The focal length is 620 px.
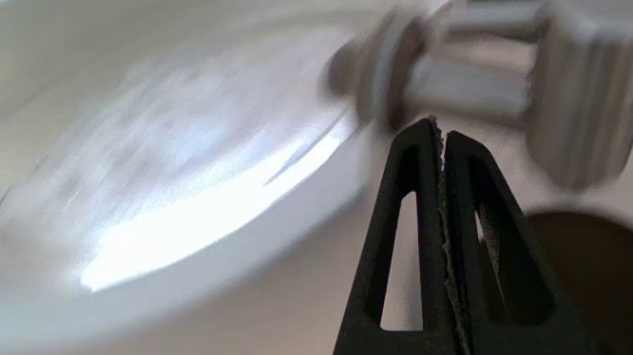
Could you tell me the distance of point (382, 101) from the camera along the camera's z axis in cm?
14.5

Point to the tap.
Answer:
(595,67)

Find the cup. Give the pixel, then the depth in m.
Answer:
[624,314], 0.206 m

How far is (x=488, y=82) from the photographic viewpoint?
14.2 centimetres

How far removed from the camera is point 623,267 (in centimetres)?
20.3

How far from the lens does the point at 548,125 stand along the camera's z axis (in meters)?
0.132
